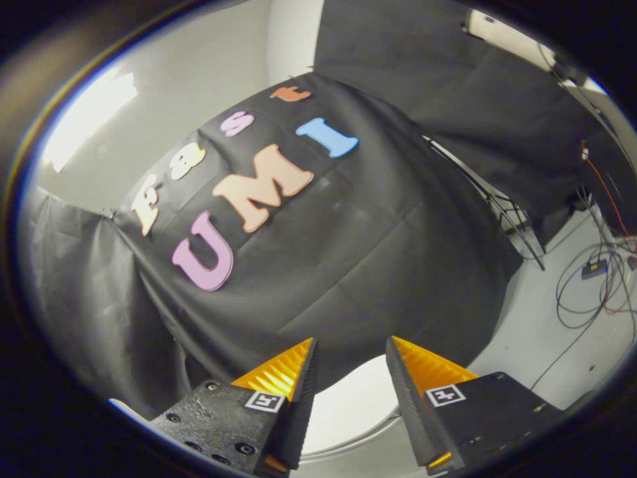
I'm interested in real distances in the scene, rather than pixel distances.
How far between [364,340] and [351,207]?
521 mm

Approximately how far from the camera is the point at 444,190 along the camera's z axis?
2.357 ft

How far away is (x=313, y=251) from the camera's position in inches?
28.30

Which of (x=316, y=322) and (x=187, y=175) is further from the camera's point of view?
(x=187, y=175)

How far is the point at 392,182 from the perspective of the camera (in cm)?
72.0

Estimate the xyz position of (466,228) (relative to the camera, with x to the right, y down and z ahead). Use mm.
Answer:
(558, -52, 675)

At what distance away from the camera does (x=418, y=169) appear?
73.1cm

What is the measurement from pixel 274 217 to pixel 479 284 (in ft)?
2.71

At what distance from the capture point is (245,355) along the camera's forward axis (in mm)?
666

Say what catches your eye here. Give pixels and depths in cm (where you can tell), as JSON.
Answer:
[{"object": "small black box", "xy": [594, 269]}, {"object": "thin stand leg", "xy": [507, 219]}, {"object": "black cloth wall", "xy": [348, 265], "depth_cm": 67.8}, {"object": "white wall", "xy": [189, 79]}, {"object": "toilet", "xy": [348, 408]}, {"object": "pale floor", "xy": [541, 332]}]

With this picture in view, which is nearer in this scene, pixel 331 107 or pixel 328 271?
pixel 328 271

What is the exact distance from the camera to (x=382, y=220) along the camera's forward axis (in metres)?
0.70

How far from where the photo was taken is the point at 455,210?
69.5 centimetres

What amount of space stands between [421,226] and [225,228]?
741 mm

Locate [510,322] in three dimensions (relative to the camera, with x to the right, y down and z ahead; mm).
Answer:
(623, 329, 435)

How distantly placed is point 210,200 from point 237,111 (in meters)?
0.70

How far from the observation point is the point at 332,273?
0.68 metres
